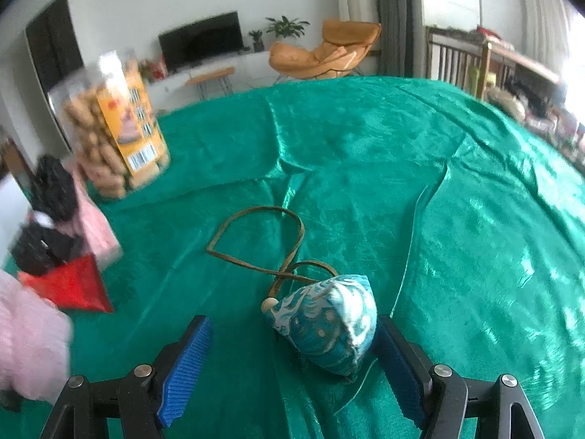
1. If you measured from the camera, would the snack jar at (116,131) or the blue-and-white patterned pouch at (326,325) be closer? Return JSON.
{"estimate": "blue-and-white patterned pouch"}
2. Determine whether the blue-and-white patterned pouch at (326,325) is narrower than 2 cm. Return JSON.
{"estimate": false}
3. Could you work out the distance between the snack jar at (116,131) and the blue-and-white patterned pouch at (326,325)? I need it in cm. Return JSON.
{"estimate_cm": 26.2}
